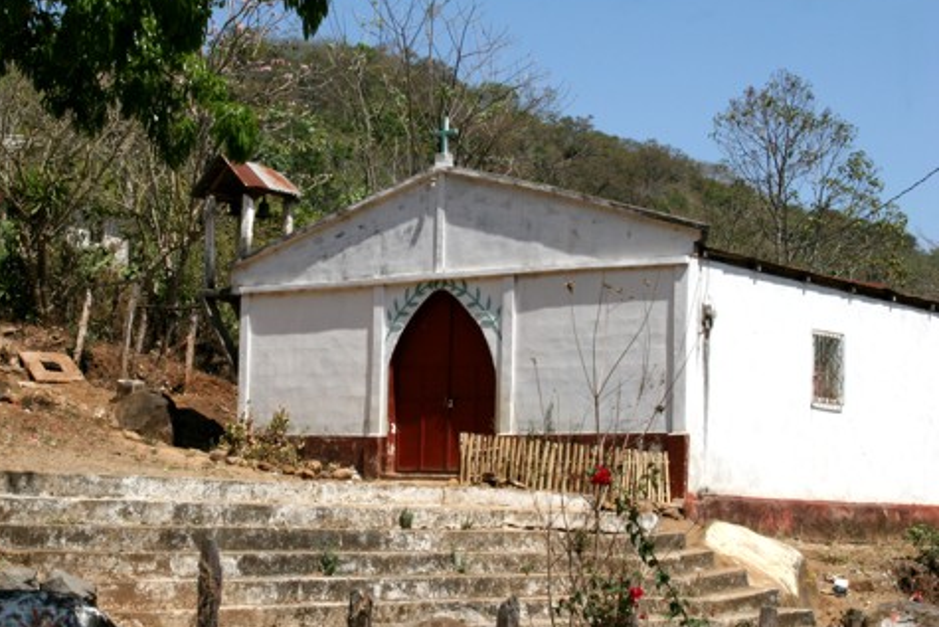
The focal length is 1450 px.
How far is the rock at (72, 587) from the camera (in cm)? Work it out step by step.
Endpoints: (41, 581), (98, 597)
True size: about 37.5 cm
Size in pixels = sqrt((98 - 41)^2 + (597 - 581)^2) = 59 px
Depth = focal length * true size / size in pixels = 1450 * 37.5 / 59 = 921.6 cm
